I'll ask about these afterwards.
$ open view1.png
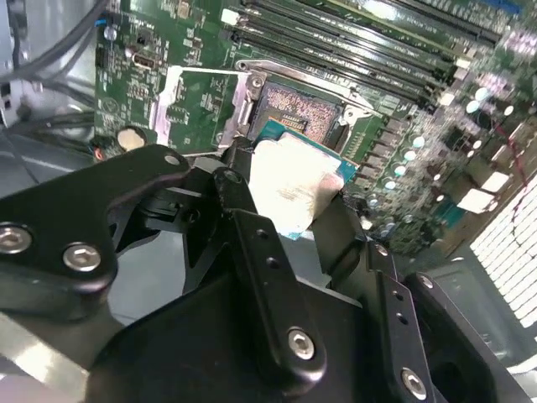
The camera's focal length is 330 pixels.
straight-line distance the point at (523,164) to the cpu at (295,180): 19 cm
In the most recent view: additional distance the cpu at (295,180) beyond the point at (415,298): 4 cm
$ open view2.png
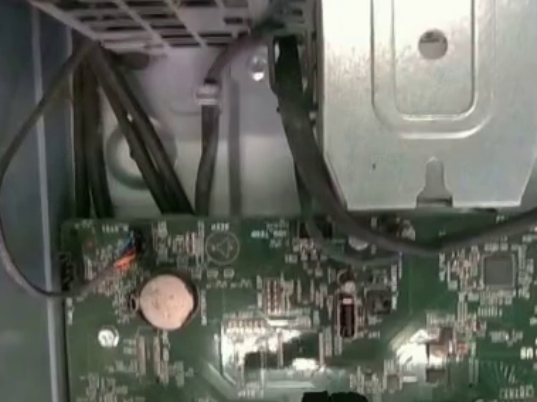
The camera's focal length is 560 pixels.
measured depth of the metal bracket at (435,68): 12 cm
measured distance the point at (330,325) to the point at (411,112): 11 cm
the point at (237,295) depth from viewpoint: 21 cm
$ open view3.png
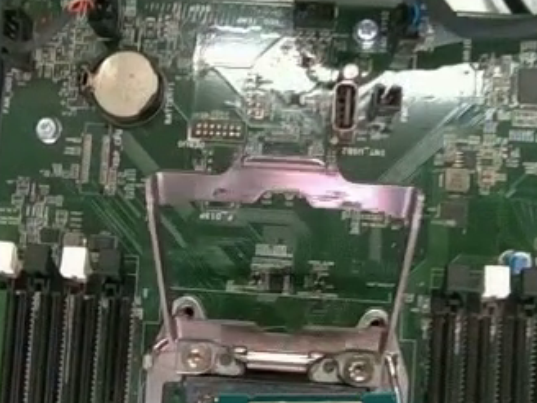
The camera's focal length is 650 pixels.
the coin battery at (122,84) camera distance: 19 cm
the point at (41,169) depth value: 20 cm
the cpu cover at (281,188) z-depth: 19 cm
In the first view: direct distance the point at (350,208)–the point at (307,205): 2 cm
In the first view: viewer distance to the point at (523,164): 23 cm
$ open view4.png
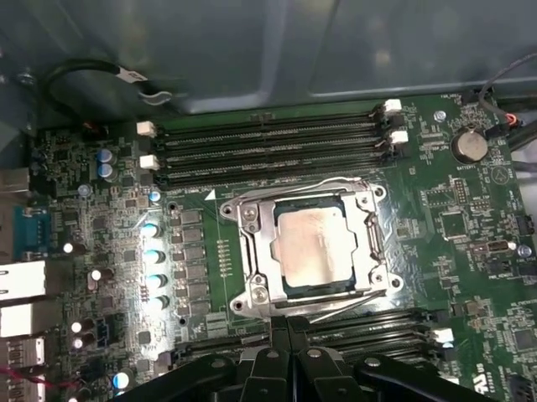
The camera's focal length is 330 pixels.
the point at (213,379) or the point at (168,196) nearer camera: The point at (213,379)
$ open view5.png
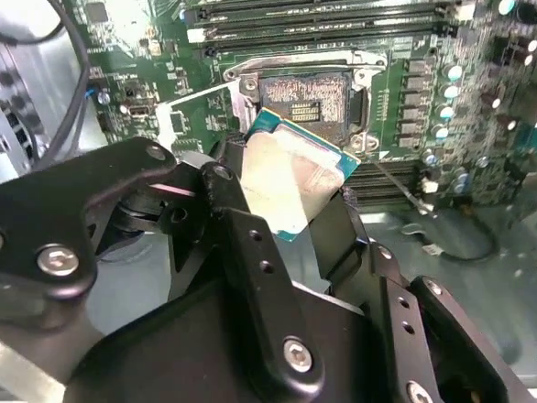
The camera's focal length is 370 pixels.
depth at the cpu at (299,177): 14 cm
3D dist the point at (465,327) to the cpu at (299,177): 8 cm
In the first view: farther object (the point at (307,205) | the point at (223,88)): The point at (223,88)
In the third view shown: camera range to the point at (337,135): 20 cm
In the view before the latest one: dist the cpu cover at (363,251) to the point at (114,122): 17 cm
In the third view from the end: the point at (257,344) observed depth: 18 cm
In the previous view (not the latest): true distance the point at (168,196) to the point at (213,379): 12 cm
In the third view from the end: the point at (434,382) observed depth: 18 cm
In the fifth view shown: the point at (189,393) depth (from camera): 5 cm
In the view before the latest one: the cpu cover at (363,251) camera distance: 19 cm
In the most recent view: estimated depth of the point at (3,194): 6 cm
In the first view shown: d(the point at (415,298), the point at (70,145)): 29 cm
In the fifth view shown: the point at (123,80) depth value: 23 cm
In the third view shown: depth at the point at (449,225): 19 cm
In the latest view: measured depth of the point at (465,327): 10 cm
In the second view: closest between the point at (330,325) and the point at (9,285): The point at (9,285)
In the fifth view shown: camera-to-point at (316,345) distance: 7 cm
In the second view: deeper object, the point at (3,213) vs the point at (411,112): The point at (3,213)
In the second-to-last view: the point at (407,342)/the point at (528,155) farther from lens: The point at (528,155)
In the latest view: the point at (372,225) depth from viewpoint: 29 cm
